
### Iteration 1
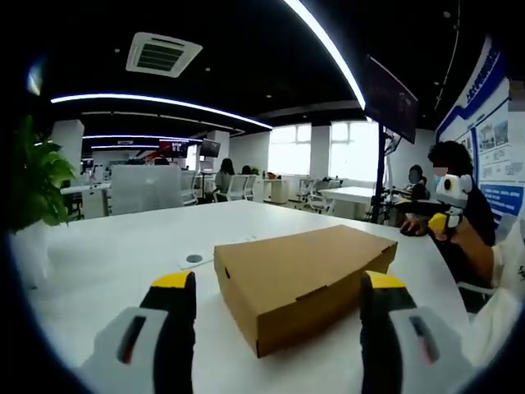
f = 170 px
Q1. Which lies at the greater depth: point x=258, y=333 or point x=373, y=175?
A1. Point x=373, y=175.

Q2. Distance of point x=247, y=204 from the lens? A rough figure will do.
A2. 3 feet.

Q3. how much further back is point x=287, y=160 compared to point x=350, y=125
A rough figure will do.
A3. 4 feet.


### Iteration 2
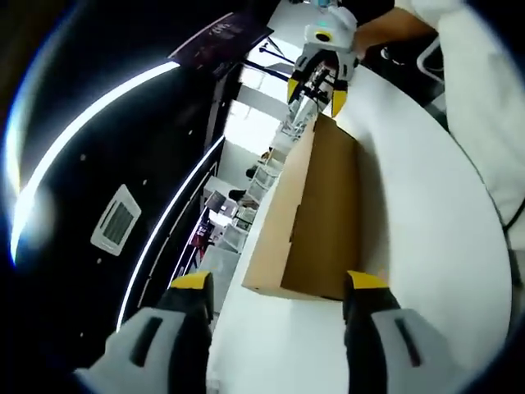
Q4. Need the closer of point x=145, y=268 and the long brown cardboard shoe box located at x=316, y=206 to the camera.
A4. The long brown cardboard shoe box located at x=316, y=206.

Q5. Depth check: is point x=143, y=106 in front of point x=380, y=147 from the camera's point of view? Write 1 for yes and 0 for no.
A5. 0


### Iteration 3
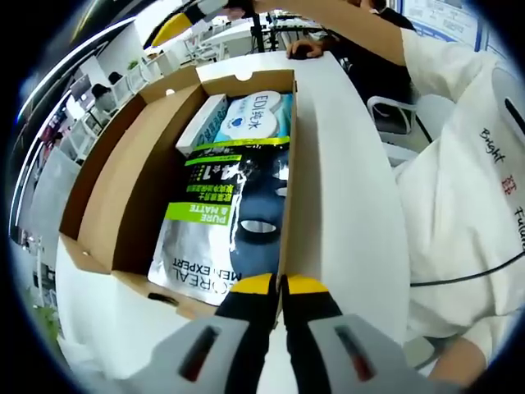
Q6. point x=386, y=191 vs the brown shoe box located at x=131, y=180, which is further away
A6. Point x=386, y=191.

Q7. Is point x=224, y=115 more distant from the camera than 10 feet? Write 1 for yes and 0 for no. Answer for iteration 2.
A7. 1

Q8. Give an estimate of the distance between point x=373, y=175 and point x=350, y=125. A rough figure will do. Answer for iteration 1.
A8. 5 feet.


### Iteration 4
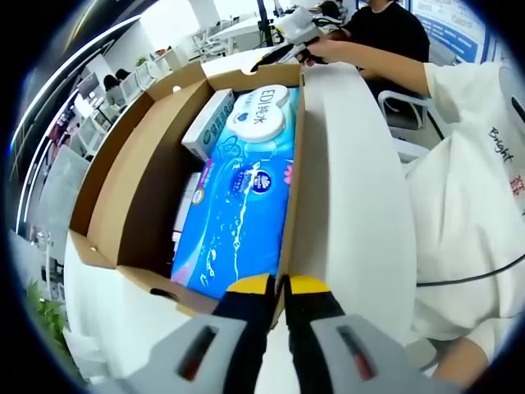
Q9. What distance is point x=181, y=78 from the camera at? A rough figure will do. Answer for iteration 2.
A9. 7 feet.

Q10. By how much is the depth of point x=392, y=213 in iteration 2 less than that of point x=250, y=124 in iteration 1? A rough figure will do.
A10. 18 feet.

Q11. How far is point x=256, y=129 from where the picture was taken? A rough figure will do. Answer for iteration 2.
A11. 17 feet.

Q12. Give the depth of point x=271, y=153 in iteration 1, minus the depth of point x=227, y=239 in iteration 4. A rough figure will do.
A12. 19 feet.

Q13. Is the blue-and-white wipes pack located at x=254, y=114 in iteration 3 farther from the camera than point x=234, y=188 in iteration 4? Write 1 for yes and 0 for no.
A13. 1

